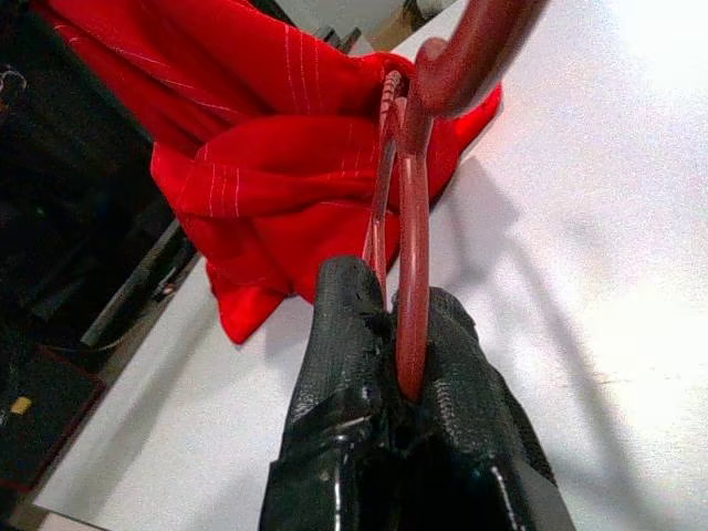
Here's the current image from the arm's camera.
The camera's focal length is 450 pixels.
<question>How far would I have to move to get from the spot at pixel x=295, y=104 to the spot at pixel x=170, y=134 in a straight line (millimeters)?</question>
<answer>78 millimeters</answer>
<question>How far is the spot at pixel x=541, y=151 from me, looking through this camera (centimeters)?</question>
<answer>23.2 centimeters</answer>
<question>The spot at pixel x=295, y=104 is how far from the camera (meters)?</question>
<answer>0.240 meters</answer>
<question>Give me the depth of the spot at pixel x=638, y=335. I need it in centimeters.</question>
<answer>13.9 centimeters</answer>
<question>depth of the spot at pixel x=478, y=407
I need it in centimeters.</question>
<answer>5.8 centimeters</answer>
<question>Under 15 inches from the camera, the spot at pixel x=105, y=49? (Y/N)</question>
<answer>Y</answer>
